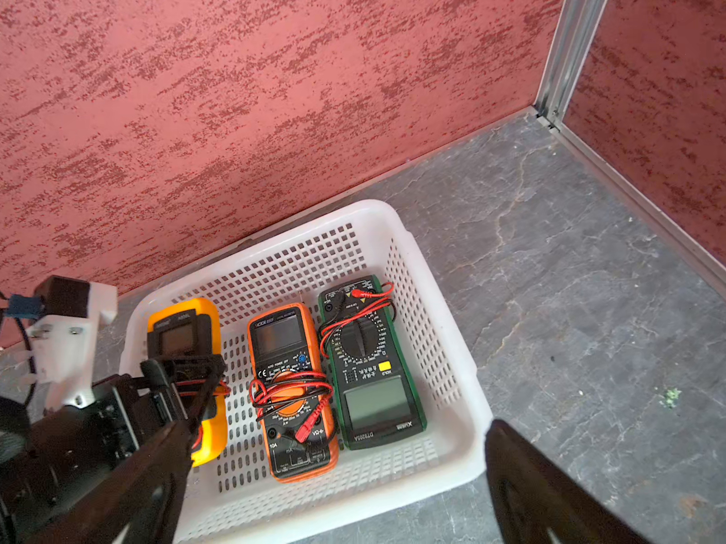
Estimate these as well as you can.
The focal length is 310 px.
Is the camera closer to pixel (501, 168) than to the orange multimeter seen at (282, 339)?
No.

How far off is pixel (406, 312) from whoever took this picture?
35.8cm.

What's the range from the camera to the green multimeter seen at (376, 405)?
32.8cm.

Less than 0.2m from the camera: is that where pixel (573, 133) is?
No.

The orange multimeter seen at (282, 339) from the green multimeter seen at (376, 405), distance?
12.7cm.

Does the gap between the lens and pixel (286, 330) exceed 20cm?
Yes.

